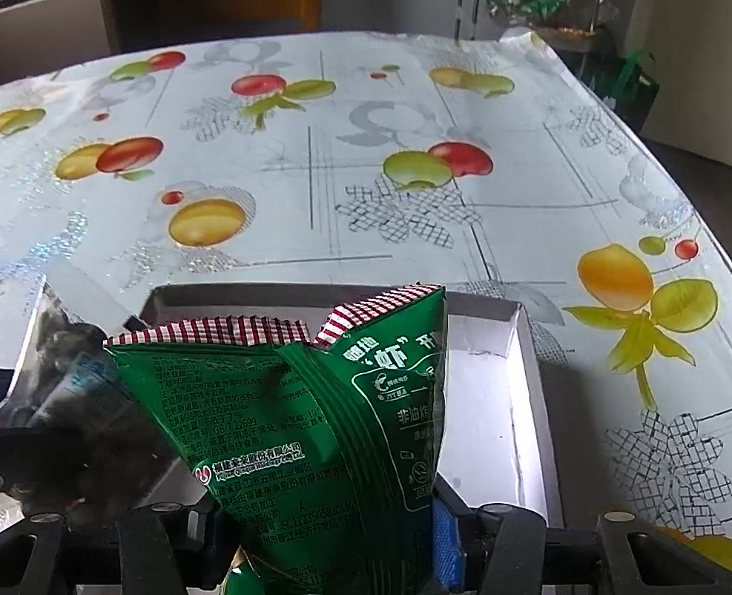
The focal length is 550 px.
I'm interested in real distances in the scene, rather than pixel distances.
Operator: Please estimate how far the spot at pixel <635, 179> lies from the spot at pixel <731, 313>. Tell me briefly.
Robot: Looks like 14.6 cm.
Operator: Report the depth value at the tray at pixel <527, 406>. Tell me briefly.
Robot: The depth is 24.4 cm.
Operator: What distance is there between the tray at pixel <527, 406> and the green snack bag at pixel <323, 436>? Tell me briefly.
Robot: 15.6 cm or so.
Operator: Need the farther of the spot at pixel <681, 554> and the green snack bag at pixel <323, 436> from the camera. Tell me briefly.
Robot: The green snack bag at pixel <323, 436> sits farther back.
